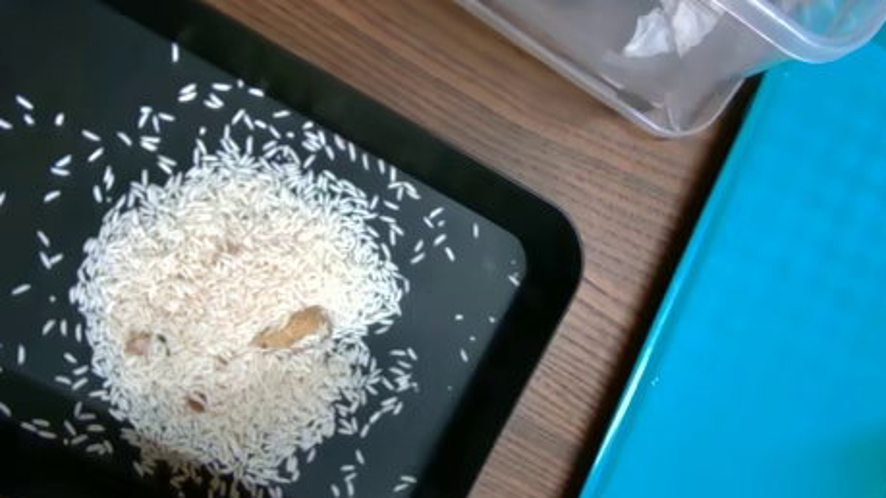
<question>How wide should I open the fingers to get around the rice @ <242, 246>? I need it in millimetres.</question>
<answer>125mm</answer>
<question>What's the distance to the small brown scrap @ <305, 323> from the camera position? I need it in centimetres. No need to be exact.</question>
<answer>25cm</answer>
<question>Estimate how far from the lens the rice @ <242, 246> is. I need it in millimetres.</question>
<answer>249mm</answer>
